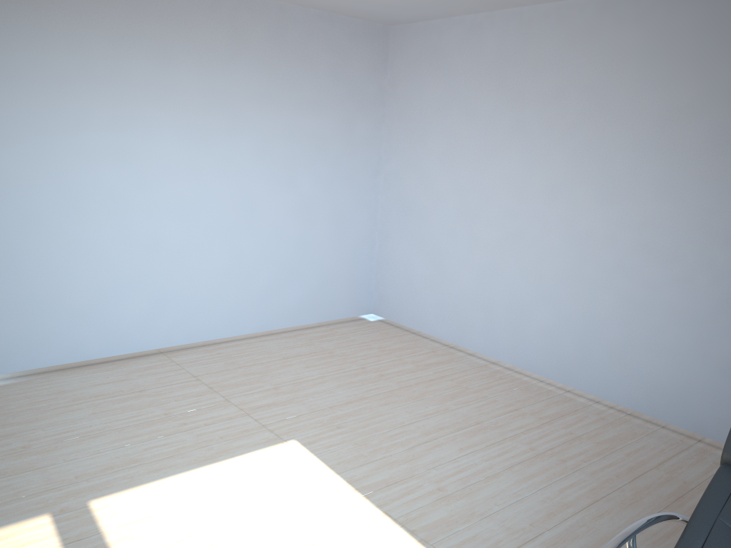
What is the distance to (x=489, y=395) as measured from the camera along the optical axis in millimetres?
4784

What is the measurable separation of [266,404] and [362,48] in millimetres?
3493

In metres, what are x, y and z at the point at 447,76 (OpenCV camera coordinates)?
(0.74, -1.76, 5.65)

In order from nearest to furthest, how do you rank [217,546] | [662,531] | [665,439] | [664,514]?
[664,514] → [217,546] → [662,531] → [665,439]

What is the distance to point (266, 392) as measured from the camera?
460 centimetres

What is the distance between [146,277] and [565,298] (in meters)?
3.31

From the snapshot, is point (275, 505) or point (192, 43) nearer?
point (275, 505)

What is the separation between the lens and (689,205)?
4.15 metres

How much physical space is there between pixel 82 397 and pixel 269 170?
243 centimetres

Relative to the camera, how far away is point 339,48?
5.82m

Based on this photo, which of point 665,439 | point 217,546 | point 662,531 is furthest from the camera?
point 665,439

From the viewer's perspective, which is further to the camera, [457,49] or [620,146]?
[457,49]

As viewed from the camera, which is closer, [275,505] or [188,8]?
[275,505]

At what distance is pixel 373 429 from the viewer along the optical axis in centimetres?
409

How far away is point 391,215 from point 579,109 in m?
2.22

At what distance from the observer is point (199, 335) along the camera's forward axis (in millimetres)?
5467

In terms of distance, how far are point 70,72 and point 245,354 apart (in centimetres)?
252

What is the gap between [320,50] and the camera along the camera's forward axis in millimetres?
5692

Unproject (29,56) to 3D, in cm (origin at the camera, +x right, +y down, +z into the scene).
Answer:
(-225, -146, 425)

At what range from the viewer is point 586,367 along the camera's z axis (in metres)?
4.83

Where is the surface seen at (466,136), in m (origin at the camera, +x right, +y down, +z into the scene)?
(0.88, -1.20, 5.54)

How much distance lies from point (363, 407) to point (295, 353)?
1.20 metres

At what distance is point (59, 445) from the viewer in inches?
144
